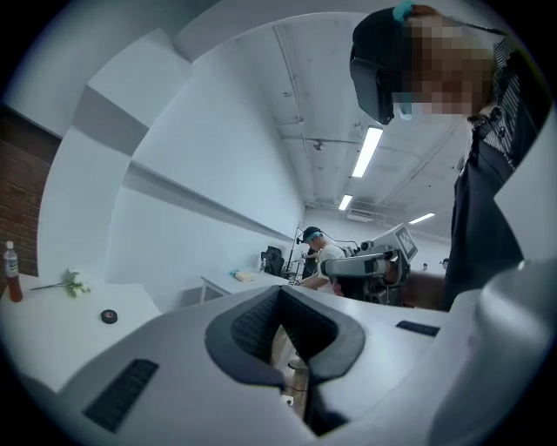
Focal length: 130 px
Question: Give me the depth of the surface at [284, 297]. Reply in plain English.
Answer: Its depth is about 3.7 inches.

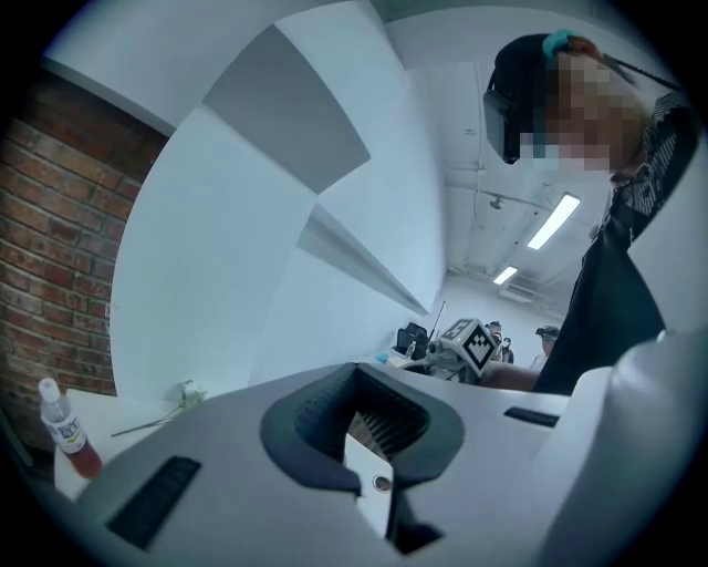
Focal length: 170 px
Question: Give me the depth of the surface at [330, 374]. Reply in plain English.
Answer: Its depth is about 3.6 inches.

